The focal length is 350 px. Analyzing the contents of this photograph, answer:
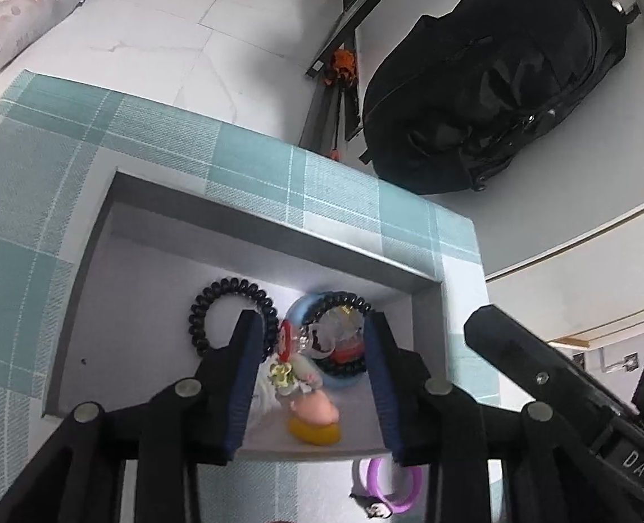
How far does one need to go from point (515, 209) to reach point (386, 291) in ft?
1.16

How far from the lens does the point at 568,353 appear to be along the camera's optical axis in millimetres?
1356

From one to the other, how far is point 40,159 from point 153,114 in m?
0.08

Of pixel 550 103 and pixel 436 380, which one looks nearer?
pixel 436 380

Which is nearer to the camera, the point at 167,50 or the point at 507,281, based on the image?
the point at 507,281

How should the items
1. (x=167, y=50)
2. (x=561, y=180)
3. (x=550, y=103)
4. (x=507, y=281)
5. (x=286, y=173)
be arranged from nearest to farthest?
(x=286, y=173) → (x=550, y=103) → (x=561, y=180) → (x=507, y=281) → (x=167, y=50)

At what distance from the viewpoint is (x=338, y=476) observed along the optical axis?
0.594 ft

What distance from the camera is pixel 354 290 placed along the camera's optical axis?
207mm

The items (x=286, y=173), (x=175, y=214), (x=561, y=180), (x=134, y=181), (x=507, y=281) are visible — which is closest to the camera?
(x=134, y=181)

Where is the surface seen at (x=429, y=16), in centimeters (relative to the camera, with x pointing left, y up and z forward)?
(-20.1, 44.1, 49.2)

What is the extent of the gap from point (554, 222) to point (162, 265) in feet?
1.49

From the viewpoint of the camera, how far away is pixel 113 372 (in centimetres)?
13.8

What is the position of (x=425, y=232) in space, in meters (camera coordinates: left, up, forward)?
(-0.094, 0.026, 0.305)

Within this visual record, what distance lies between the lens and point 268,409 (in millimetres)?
172

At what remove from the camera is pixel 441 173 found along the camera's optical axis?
45.9 cm

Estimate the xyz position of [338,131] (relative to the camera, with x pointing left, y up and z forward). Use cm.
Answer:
(-4.9, 36.7, 93.3)

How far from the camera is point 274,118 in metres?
0.85

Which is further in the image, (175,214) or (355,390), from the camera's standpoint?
(355,390)

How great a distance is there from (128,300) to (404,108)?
0.44m

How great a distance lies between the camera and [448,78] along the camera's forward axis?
15.32 inches

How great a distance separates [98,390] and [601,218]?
0.50 metres

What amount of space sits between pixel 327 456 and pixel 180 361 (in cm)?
8.6

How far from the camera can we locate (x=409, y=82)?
0.45 metres
